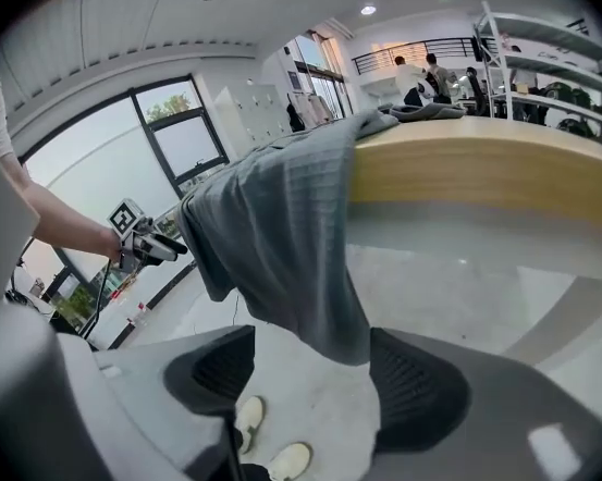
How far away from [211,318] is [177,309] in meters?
0.59

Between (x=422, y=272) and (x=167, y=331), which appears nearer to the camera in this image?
(x=422, y=272)

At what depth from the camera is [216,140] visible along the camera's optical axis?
2.23 metres

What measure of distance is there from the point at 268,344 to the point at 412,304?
2.603ft

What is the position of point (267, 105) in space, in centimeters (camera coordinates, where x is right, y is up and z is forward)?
(-51.8, 200.8, 204.2)

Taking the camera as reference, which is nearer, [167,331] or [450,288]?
[450,288]

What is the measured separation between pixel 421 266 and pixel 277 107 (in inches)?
111.16

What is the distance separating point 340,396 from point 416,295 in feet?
1.94

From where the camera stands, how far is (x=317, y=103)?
9.428ft

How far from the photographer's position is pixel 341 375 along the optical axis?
1.788 feet

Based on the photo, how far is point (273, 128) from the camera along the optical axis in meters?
2.19

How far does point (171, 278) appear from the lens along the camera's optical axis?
5.794ft

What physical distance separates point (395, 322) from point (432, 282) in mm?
320

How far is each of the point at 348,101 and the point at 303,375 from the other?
8.09 metres

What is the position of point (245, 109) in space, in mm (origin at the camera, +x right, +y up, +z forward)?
(-748, 1737, 1814)

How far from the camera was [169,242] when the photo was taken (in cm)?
34.7

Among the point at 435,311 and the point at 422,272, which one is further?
the point at 422,272

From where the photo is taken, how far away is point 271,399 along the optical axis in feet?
1.77

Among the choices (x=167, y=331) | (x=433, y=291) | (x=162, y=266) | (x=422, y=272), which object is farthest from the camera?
(x=162, y=266)

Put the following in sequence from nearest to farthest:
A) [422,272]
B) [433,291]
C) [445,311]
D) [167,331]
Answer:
[445,311] → [433,291] → [422,272] → [167,331]

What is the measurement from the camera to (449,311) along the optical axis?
55.4 cm

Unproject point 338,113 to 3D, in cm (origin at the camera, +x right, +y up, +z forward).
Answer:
(121.1, 437.9, 479.7)

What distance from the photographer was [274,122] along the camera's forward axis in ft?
7.18
